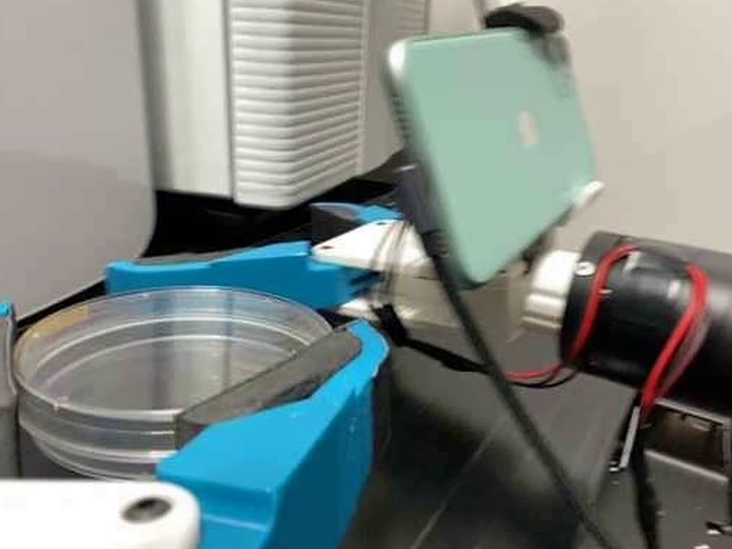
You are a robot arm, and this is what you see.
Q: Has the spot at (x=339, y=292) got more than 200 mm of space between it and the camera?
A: Yes.
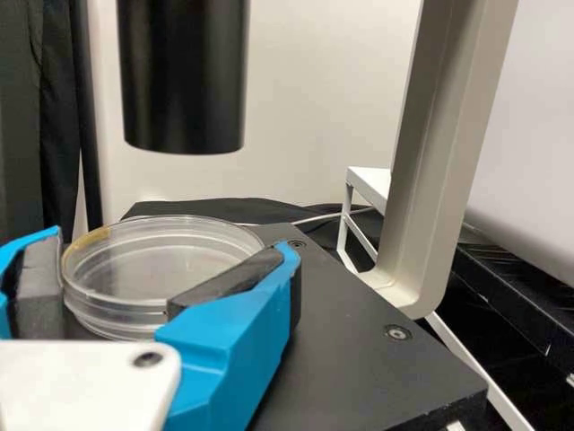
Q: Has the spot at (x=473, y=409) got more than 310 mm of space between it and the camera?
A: No.
